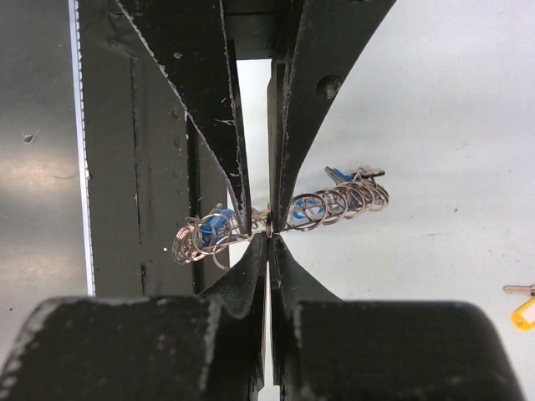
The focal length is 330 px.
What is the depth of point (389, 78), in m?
0.345
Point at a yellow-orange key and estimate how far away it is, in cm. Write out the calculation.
Pixel: (522, 317)
Endpoints: (523, 304), (523, 329)
Size in pixels = 329 - 304 = 25 px
Real size: about 2.7 cm
Distance from the camera = focal length * real size / size in pixels = 330 * 2.7 / 25 = 35.6 cm
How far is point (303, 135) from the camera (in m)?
0.114
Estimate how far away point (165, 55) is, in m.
0.083
